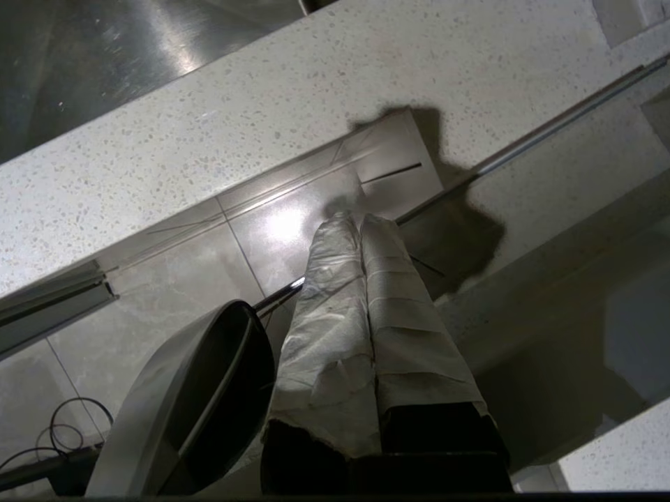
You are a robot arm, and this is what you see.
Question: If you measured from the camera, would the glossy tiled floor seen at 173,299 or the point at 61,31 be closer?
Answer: the point at 61,31

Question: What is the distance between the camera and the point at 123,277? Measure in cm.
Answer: around 114.7 cm

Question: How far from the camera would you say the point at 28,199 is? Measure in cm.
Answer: around 36.4 cm

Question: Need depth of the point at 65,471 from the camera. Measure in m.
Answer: around 1.136 m

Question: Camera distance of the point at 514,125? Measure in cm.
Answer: around 36.6 cm

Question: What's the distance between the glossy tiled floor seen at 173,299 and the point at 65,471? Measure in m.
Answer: around 0.531 m

